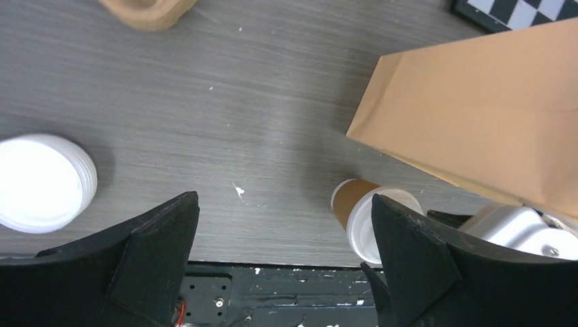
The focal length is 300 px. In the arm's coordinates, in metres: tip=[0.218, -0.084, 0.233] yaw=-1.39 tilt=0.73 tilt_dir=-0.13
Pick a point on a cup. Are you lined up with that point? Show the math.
Cup: at (47, 167)
Going straight down, the gripper lands at: (238, 148)
Offset right in the image ≈ -0.182 m
Offset up in the image ≈ -0.007 m
Image right, in the arm's axes = (cos(yaw), sin(yaw)) = (cos(-1.39), sin(-1.39)) = (0.180, -0.984)
Image up, in the arm's axes = (-sin(yaw), cos(yaw)) = (0.984, 0.180)
Move = offset right × image right + offset up × image up = -0.182 × (0.180, -0.984) + (-0.007) × (0.984, 0.180) = (-0.040, 0.178) m
New position = tip + move = (0.218, -0.084) + (-0.040, 0.178) = (0.178, 0.094) m
Length of the move = √((-0.040)² + 0.178²) = 0.182 m
Lined up (within 0.02 m)? 0.182 ≥ 0.02, so no
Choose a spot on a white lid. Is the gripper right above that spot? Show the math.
White lid: at (360, 226)
Going straight down, the gripper lands at: (238, 148)
Offset right in the image ≈ 0.114 m
Offset up in the image ≈ -0.075 m
Image right, in the arm's axes = (cos(yaw), sin(yaw)) = (cos(-1.39), sin(-1.39)) = (0.180, -0.984)
Image up, in the arm's axes = (-sin(yaw), cos(yaw)) = (0.984, 0.180)
Move = offset right × image right + offset up × image up = 0.114 × (0.180, -0.984) + (-0.075) × (0.984, 0.180) = (-0.053, -0.126) m
New position = tip + move = (0.218, -0.084) + (-0.053, -0.126) = (0.165, -0.210) m
Length of the move = √((-0.053)² + (-0.126)²) = 0.137 m
Lined up (within 0.02 m)? 0.137 ≥ 0.02, so no
